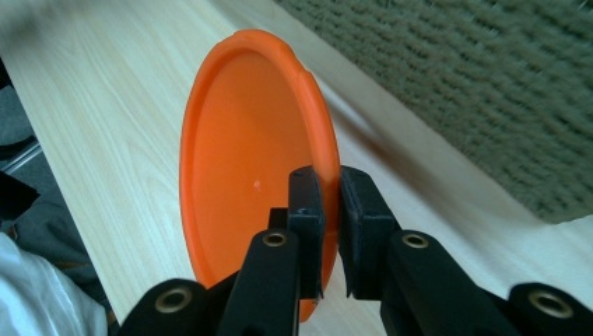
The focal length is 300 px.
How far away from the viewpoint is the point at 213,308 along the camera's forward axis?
6.0 cm

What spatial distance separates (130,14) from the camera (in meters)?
0.314

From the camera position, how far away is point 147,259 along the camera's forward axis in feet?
0.720

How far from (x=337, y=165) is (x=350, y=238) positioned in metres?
0.027

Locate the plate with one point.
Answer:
(245, 168)

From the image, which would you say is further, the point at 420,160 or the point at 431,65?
the point at 420,160

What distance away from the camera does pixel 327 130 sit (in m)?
0.100

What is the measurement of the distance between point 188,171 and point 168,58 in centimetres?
13.0

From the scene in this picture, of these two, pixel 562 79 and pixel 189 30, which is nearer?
pixel 562 79

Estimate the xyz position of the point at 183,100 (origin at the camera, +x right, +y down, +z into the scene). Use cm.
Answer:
(-9.6, -5.9, 26.1)

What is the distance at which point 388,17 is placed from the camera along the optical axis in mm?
169

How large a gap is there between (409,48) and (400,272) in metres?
0.147

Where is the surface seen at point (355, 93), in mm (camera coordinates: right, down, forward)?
(46, -57, 229)

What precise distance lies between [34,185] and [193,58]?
4.296 feet

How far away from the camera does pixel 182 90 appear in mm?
265

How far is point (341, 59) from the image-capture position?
0.793ft

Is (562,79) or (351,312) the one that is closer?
(562,79)

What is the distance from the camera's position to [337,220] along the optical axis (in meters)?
0.096
